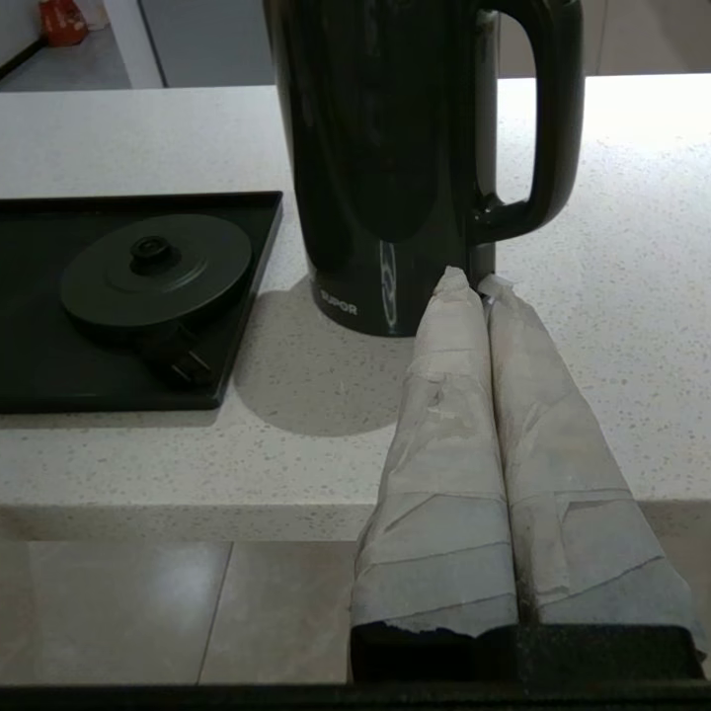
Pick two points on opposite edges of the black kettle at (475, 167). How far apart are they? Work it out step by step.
True size ≈ 16.3 cm
Edges: (292, 167), (576, 167)
Size in the image = 576 - 292 = 284 px
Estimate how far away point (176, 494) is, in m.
0.349
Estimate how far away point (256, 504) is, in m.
0.344
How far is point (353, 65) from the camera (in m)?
0.310
